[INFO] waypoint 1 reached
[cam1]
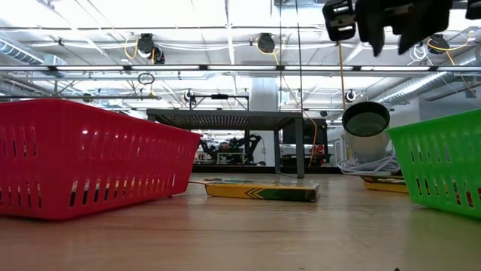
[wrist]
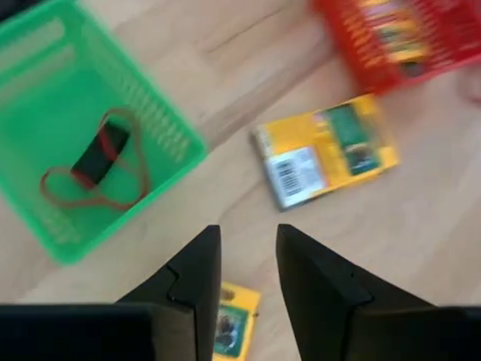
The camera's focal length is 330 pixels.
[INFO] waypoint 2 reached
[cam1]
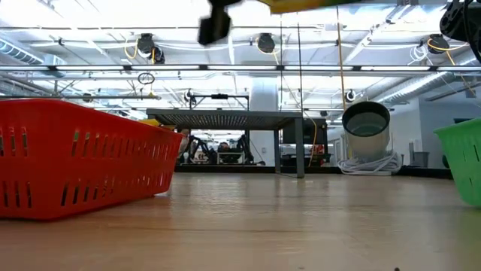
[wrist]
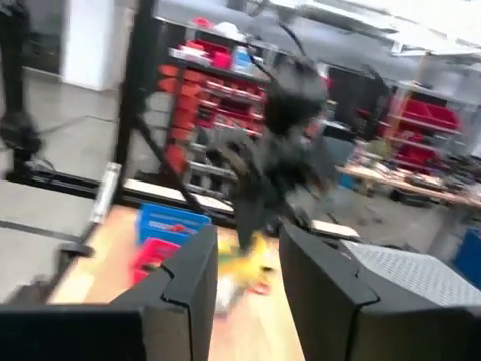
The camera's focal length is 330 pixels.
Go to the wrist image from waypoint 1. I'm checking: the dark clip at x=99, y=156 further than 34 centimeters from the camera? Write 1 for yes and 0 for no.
0

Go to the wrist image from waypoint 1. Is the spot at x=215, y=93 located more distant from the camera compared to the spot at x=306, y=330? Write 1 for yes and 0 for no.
1

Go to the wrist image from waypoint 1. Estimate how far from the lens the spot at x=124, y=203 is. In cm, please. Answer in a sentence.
The spot at x=124, y=203 is at a depth of 23.8 centimeters.

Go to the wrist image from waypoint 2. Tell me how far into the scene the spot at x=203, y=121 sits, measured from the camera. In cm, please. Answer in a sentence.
The spot at x=203, y=121 appears at a camera distance of 254.9 centimeters.

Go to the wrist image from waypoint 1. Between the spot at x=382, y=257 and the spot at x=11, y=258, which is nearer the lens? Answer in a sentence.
When the spot at x=11, y=258 and the spot at x=382, y=257 are compared by distance to the camera, the closer is the spot at x=11, y=258.

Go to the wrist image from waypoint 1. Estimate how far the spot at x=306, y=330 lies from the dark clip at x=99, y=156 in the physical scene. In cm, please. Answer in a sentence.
The real-world distance between the dark clip at x=99, y=156 and the spot at x=306, y=330 is approximately 19.3 centimeters.

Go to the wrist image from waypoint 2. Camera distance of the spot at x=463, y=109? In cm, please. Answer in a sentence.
The spot at x=463, y=109 is at a depth of 518.1 centimeters.

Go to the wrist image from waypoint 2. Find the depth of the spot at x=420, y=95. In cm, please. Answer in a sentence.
The picture puts the spot at x=420, y=95 at a depth of 499.2 centimeters.

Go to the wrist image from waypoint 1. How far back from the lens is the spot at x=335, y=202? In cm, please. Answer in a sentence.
The estimated depth of the spot at x=335, y=202 from the camera is 28.3 centimeters.

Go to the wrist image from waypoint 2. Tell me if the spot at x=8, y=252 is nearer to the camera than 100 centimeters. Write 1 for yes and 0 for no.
0

